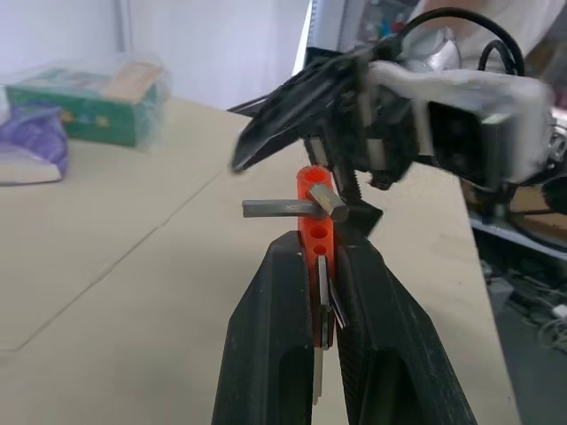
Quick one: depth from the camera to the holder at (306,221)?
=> 8.5 cm
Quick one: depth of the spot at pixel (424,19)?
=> 22.3 cm
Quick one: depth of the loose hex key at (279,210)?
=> 8.9 cm
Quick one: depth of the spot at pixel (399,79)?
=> 16.9 cm
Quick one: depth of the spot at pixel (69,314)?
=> 29.8 cm
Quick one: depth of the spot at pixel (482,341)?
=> 35.5 cm
